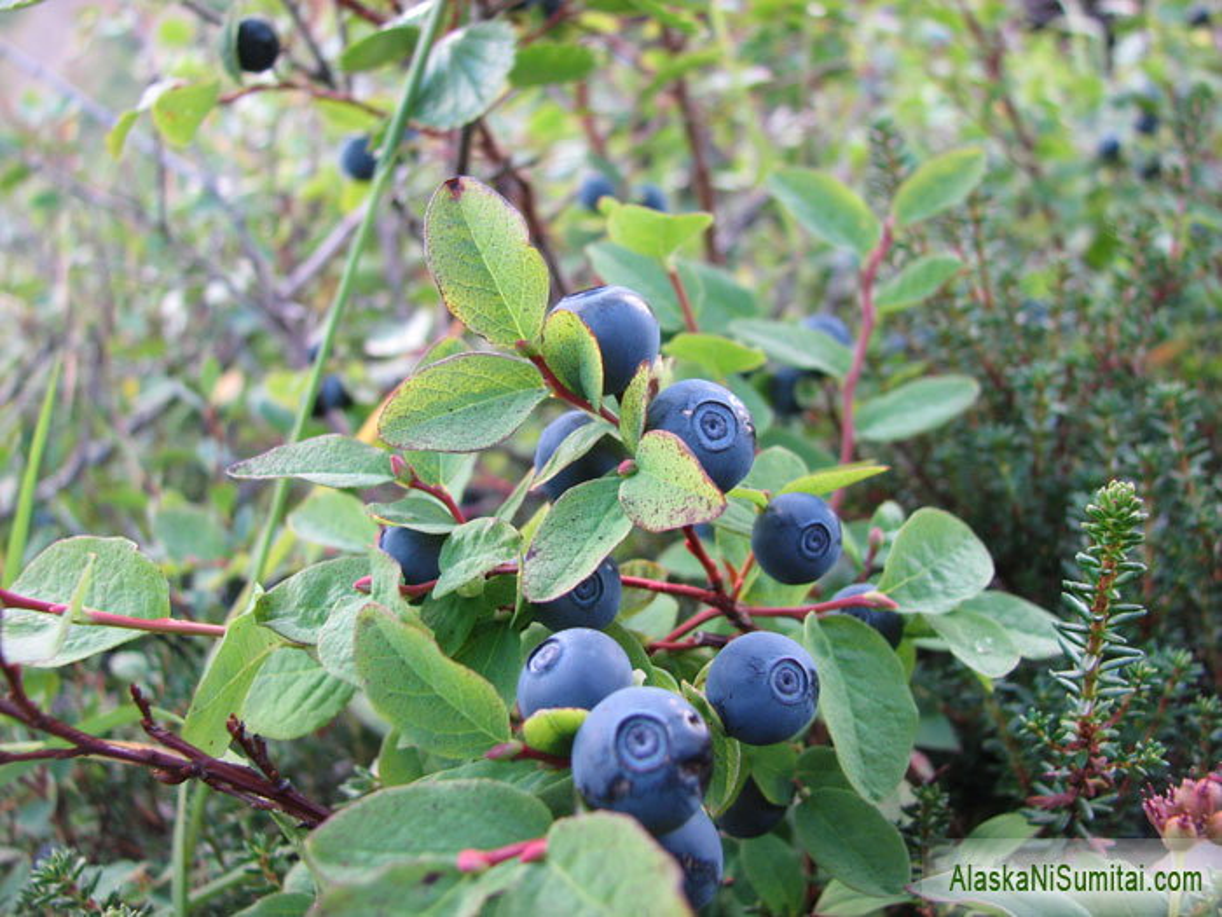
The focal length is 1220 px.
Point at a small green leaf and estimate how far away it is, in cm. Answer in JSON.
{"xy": [423, 825], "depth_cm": 7.4}
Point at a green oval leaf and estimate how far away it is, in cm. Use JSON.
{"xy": [863, 703], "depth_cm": 9.8}
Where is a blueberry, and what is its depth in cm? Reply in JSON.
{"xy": [645, 757], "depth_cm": 7.4}
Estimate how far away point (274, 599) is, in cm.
9.1
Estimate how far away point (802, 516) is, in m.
0.096
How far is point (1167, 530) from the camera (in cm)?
13.4
